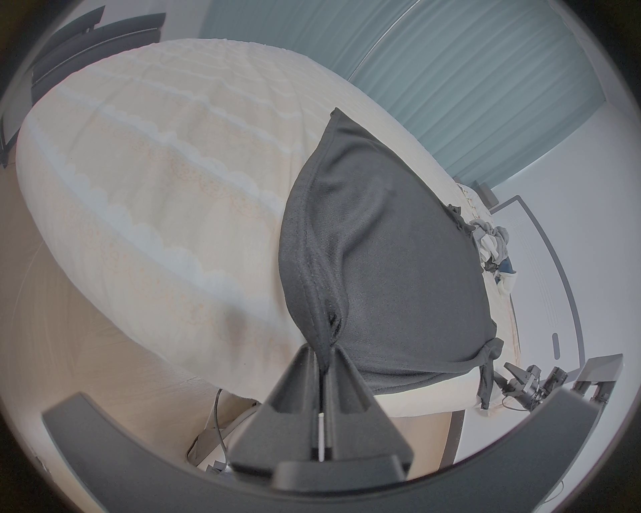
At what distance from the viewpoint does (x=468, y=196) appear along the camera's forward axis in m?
1.041

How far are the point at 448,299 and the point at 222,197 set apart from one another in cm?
31.2

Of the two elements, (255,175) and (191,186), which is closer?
(191,186)

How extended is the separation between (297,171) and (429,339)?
23.5 centimetres

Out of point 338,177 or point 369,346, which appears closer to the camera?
point 369,346

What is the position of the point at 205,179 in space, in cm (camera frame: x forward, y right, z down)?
(10.9, -8.5, -5.8)

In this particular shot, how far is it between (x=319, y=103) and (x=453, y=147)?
162.2 centimetres

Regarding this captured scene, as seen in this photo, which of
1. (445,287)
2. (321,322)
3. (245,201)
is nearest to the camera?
(321,322)

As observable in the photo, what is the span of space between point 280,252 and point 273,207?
41 mm

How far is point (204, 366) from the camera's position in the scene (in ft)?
0.260

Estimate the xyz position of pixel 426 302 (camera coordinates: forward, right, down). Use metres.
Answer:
(0.190, 0.132, 0.056)

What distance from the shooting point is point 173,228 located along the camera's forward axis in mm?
87

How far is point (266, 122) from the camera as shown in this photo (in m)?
0.171

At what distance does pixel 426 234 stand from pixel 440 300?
0.352 ft

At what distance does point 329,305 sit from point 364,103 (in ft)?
2.835

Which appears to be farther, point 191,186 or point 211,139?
point 211,139

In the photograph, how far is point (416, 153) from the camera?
603mm

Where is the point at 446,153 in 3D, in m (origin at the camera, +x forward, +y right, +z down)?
(1.224, 1.163, -0.949)

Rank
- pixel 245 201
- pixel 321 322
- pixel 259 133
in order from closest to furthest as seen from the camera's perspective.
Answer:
1. pixel 321 322
2. pixel 245 201
3. pixel 259 133

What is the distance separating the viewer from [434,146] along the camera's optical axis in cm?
121.1

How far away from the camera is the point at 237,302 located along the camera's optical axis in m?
0.094

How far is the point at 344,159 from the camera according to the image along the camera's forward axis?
0.687 ft

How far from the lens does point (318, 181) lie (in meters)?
0.162
